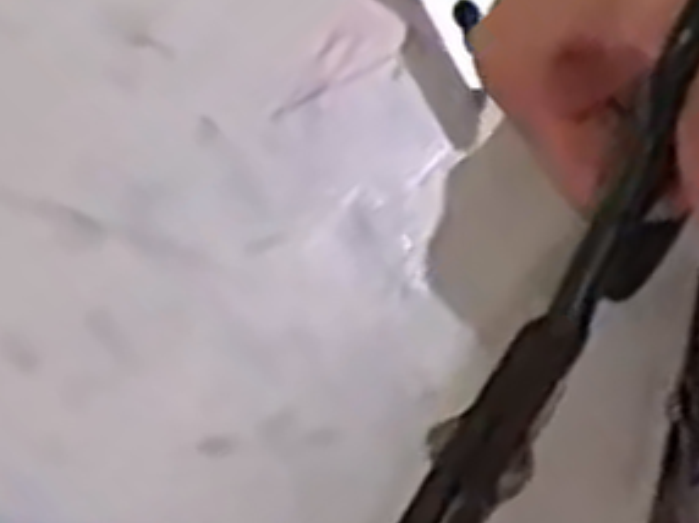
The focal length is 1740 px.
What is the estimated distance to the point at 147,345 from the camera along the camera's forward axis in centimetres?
45.3

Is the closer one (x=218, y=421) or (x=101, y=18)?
(x=218, y=421)

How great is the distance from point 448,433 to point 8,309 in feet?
0.408

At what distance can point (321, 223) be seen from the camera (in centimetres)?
48.0

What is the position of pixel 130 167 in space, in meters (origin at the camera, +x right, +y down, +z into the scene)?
(-0.061, -0.026, 0.483)

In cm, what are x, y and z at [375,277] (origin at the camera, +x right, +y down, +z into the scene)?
(0.7, 0.4, 47.0)

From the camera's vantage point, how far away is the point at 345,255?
0.474 m

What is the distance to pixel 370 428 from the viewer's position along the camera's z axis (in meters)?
0.447

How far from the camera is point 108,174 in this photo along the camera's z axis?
482mm

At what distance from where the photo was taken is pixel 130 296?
46.0 cm

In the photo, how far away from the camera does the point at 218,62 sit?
1.677 feet

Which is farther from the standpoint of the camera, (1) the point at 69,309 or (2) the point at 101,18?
(2) the point at 101,18

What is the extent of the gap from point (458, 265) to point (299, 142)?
0.198 feet

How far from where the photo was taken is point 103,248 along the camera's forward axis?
1.535 feet

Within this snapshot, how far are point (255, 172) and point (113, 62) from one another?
58mm

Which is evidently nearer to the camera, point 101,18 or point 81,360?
point 81,360

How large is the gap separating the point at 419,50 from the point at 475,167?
0.048m

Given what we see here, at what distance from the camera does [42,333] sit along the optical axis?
17.72 inches

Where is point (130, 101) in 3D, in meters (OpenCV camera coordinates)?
(-0.063, -0.046, 0.501)

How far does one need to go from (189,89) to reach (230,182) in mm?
36
